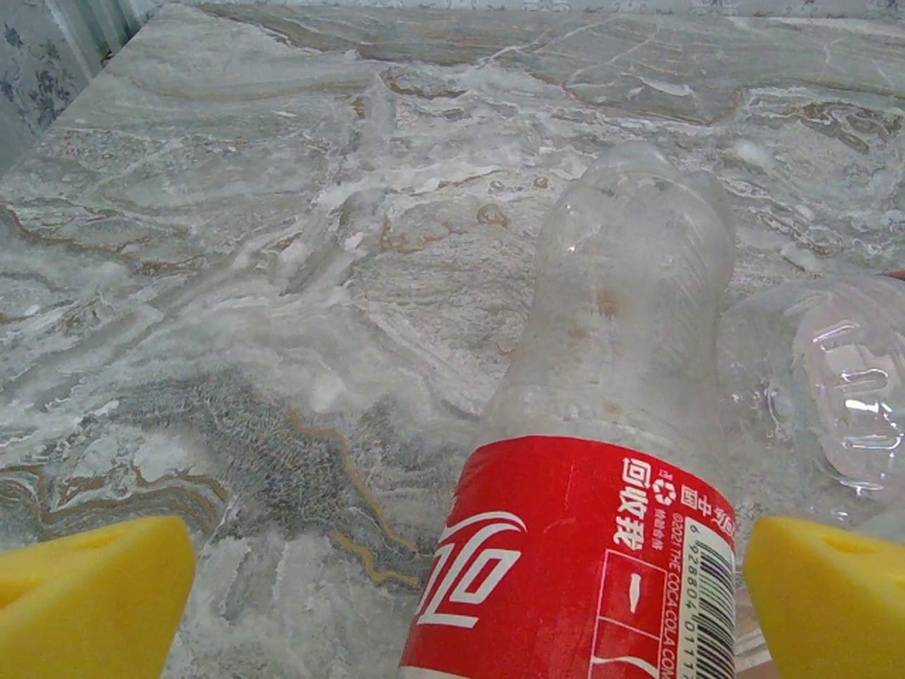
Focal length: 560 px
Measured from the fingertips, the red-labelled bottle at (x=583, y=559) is 1.9 centimeters away.
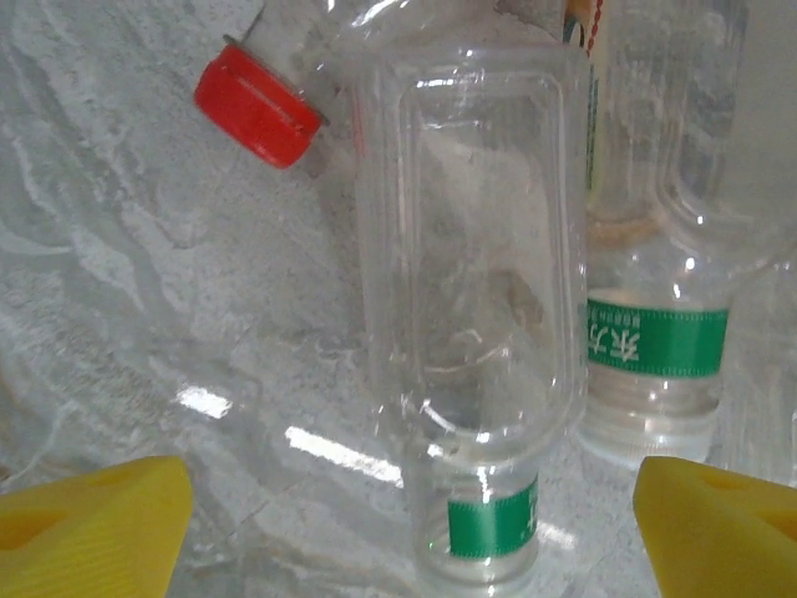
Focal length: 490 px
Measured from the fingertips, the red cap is 9.4 centimeters away.
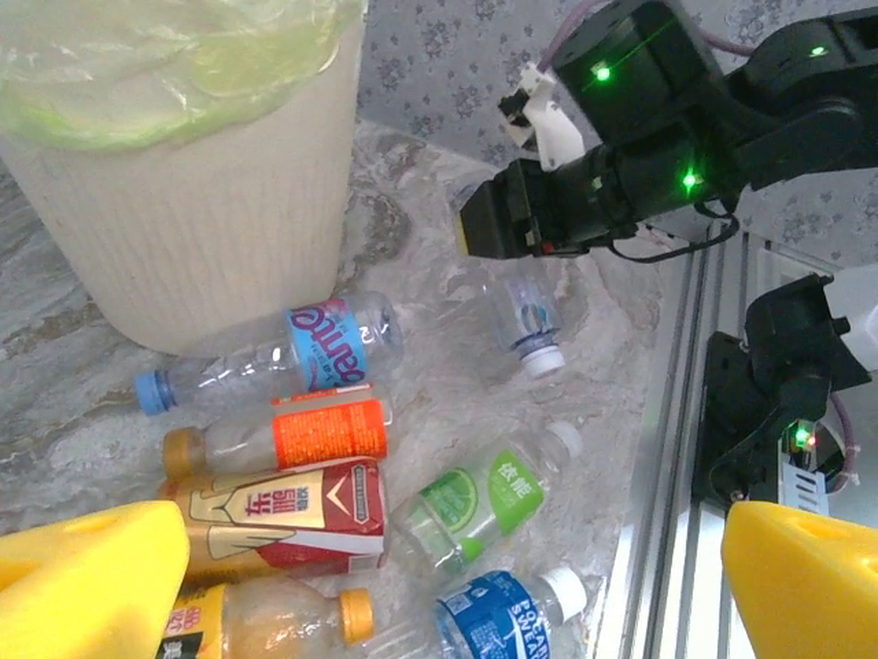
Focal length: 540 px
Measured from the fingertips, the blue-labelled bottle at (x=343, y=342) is 32.9 centimeters away.
